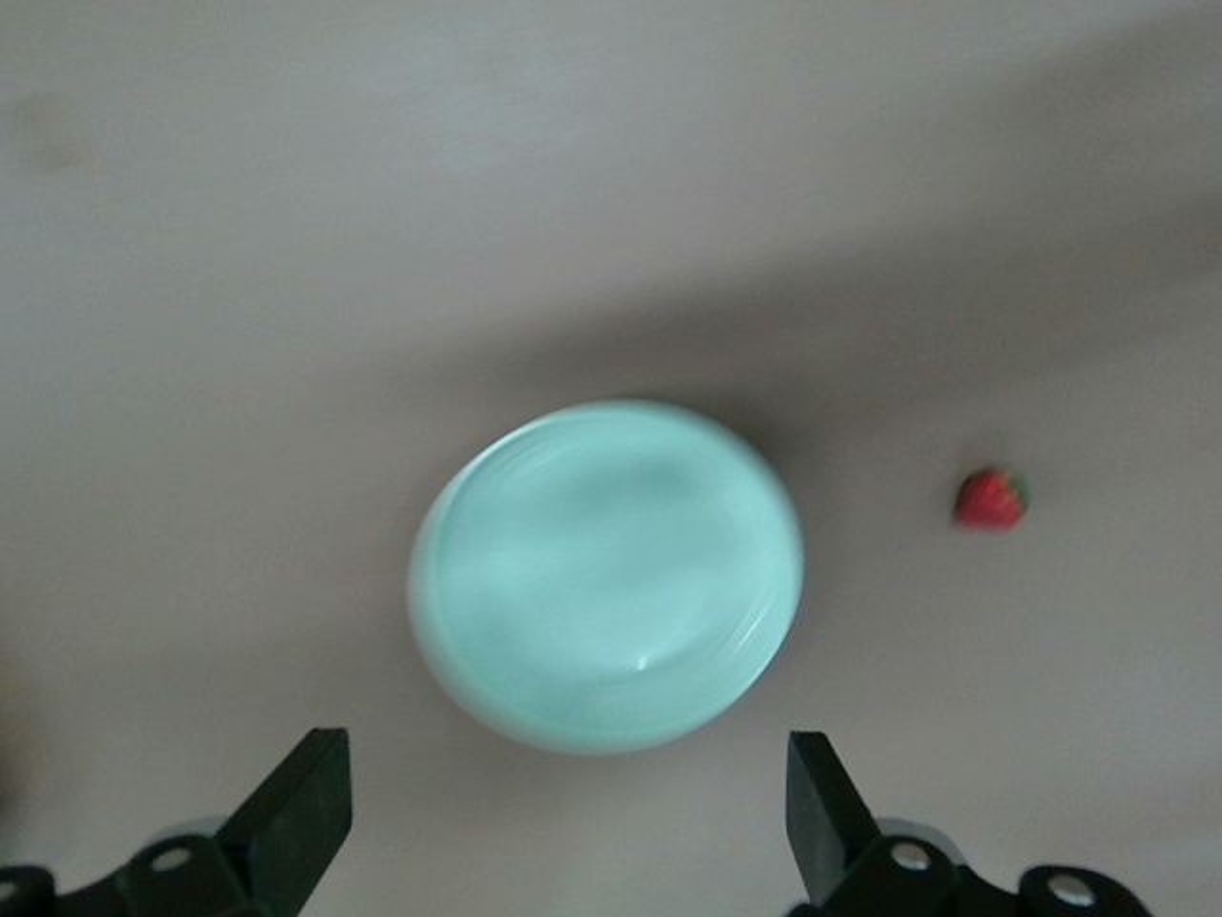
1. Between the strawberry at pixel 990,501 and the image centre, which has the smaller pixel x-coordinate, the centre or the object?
The centre.
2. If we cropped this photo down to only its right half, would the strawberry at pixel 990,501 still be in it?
Yes.
